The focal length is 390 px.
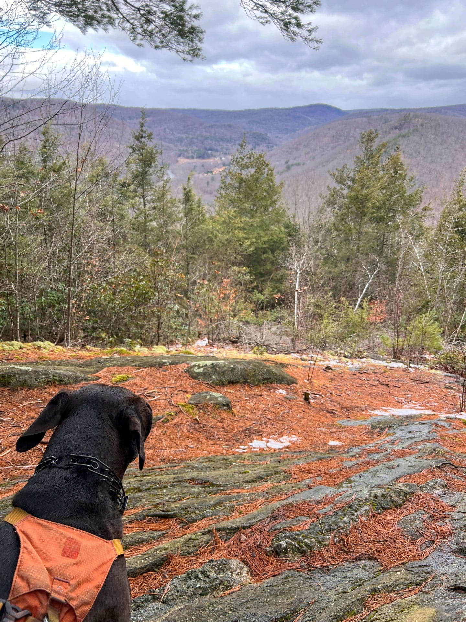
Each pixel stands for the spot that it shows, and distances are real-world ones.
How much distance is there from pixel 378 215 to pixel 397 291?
84.8 ft

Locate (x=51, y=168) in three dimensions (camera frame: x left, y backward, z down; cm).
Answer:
(470, -1010, -368)

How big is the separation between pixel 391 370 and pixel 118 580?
936cm

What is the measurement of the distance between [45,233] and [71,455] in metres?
11.7

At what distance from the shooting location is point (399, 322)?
11992 mm

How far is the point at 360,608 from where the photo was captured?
168 centimetres

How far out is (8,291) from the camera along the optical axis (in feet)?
26.7

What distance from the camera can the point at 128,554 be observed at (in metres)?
2.05

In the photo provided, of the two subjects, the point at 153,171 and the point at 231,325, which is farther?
the point at 153,171

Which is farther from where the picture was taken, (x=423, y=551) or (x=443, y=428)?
(x=443, y=428)

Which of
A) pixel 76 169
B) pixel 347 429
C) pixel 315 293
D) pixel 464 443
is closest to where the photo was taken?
pixel 464 443

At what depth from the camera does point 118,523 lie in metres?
1.69

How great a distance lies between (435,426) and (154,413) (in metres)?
3.31

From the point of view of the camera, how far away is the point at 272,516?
237 cm

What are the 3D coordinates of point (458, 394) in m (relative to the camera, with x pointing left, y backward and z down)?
(-4.40, -7.62, 1.63)

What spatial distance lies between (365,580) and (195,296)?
1097 centimetres

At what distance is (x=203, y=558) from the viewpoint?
2006 mm

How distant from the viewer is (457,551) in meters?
2.10

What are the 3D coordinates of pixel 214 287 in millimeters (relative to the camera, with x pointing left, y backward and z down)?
(635, -13312, -801)

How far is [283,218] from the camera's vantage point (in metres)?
33.7

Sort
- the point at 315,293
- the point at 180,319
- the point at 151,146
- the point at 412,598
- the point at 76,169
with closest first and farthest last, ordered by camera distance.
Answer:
1. the point at 412,598
2. the point at 76,169
3. the point at 180,319
4. the point at 315,293
5. the point at 151,146

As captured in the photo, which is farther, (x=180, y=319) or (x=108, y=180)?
(x=180, y=319)

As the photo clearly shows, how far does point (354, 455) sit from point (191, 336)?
873cm
